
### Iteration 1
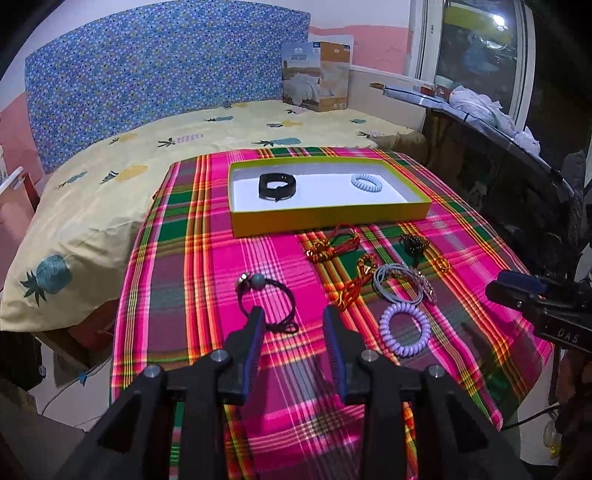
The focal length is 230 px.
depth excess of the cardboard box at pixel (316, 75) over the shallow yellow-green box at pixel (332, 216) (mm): 847
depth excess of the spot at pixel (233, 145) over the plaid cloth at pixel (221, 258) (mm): 455
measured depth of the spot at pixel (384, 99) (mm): 1147

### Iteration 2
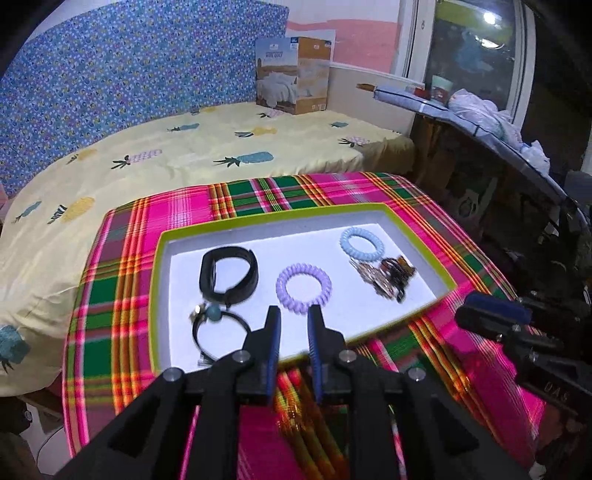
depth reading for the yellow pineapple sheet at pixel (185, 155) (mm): 622
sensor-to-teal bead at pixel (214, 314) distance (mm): 175
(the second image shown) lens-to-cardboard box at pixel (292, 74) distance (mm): 995

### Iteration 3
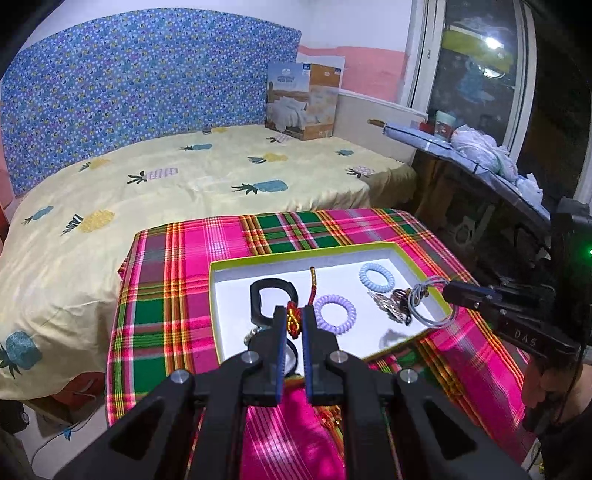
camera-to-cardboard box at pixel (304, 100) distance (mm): 1120
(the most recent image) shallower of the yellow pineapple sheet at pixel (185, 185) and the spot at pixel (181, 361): spot at pixel (181, 361)
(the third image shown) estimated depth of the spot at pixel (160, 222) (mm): 465
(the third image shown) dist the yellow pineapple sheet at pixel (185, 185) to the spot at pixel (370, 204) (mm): 675
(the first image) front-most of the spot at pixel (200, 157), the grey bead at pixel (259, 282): grey bead at pixel (259, 282)
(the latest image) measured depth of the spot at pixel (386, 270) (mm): 319
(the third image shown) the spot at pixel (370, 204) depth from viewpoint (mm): 846
